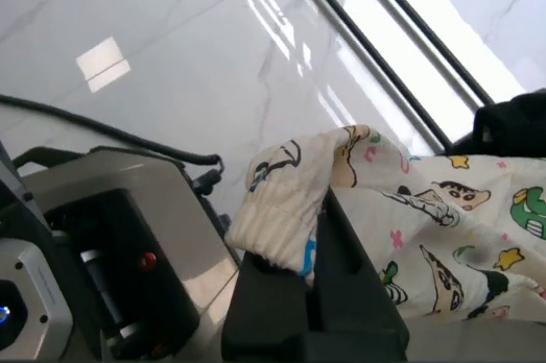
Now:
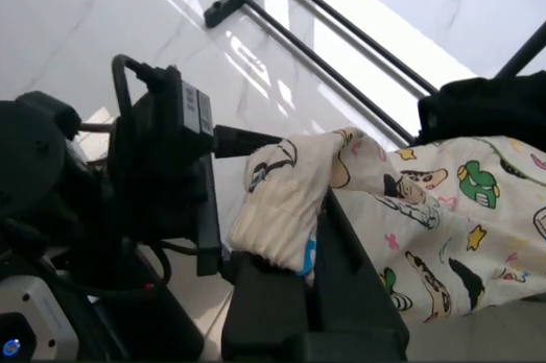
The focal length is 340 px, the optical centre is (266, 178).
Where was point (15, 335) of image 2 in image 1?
[4, 303]
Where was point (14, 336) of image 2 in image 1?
[3, 304]
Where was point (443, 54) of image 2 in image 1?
[489, 42]
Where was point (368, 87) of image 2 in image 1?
[402, 66]
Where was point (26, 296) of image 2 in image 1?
[19, 264]
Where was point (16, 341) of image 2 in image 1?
[5, 309]
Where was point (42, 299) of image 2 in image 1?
[36, 270]
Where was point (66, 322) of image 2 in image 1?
[61, 297]
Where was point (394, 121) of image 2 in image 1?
[424, 109]
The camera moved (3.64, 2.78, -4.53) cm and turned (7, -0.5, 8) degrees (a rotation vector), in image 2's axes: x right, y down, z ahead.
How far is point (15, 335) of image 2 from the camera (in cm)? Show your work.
Match in image 1: (4, 303)
Lens distortion: too large to triangulate
Depth ~ 35.1 cm
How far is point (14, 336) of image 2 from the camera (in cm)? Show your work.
Match in image 1: (3, 304)
Lens distortion: too large to triangulate
Depth ~ 35.1 cm
